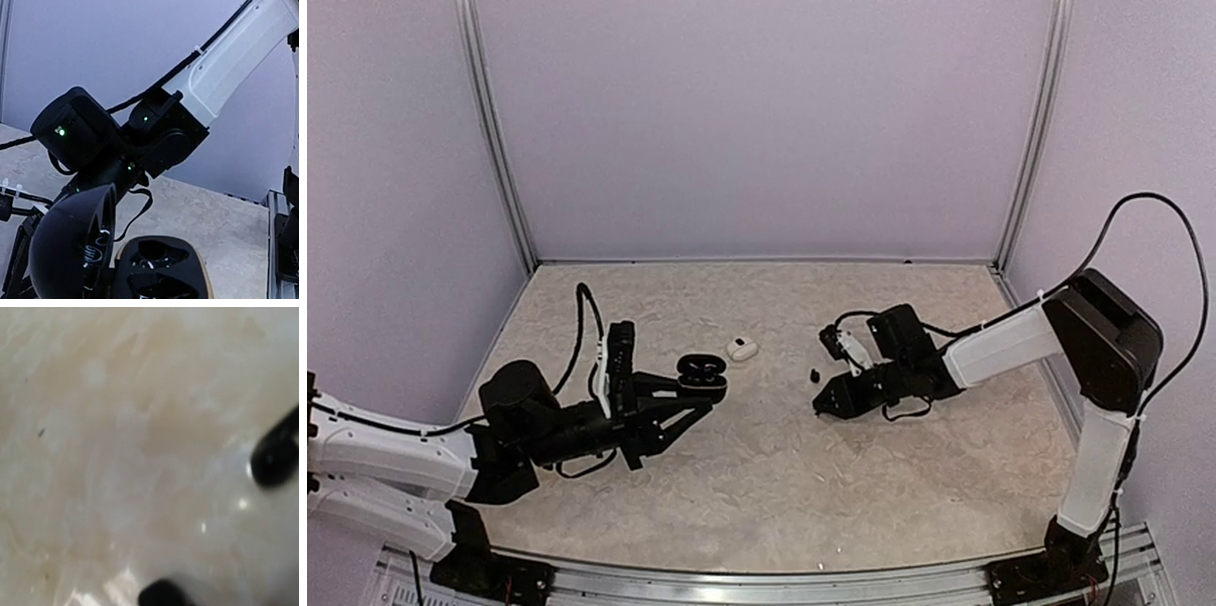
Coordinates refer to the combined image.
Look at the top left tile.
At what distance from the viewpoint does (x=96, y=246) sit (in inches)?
3.46

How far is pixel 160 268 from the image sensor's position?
80 millimetres

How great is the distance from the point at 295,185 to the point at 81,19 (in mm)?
584

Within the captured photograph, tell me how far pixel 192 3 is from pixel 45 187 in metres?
0.468

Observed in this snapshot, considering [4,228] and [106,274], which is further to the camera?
[4,228]

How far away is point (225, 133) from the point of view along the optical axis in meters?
0.762

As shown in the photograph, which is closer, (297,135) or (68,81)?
(297,135)

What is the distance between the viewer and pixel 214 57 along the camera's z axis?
1.167 feet

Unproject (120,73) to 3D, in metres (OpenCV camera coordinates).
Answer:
(-0.066, -0.172, 0.788)

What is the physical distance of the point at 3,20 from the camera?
82.0 centimetres

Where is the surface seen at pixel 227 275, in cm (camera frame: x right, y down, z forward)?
(11.0, 17.9, 47.7)

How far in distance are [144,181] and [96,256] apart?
0.960 feet

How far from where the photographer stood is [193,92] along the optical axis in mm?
355

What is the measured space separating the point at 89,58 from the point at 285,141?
1.560 ft

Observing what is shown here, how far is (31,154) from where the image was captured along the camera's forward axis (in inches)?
28.10

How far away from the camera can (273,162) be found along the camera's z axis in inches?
29.49
